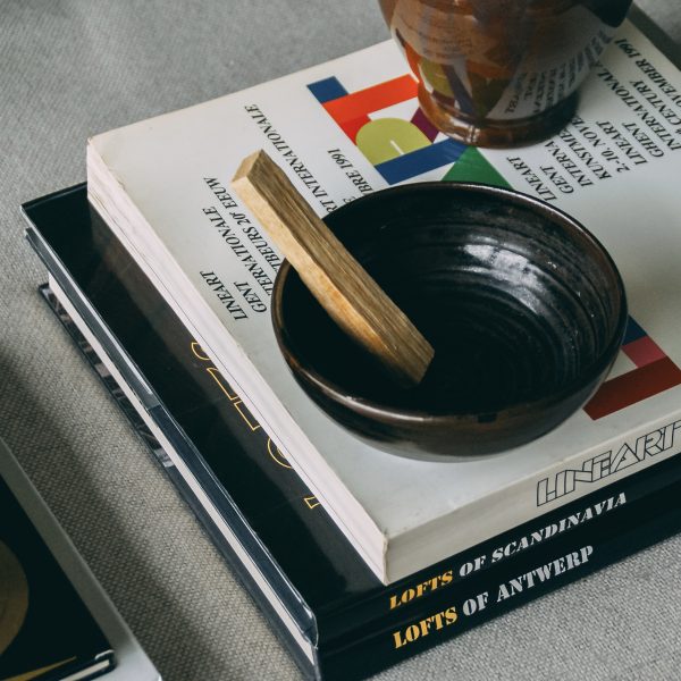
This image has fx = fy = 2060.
Question: Report the point-to-point distance between the spot at pixel (352, 177) and the palo santo wood stick seen at (331, 271).
Options: 3.1 cm | 13.2 cm | 6.4 cm | 1.5 cm
Answer: 13.2 cm

Question: Camera-to-palo santo wood stick seen at (331, 271) range?
Options: 74.1 cm | 50.1 cm
Answer: 74.1 cm

Question: How much distance separates the camera from the dark ceramic bowl seen at (473, 319)?
Options: 79.6 cm | 42.9 cm
Answer: 79.6 cm

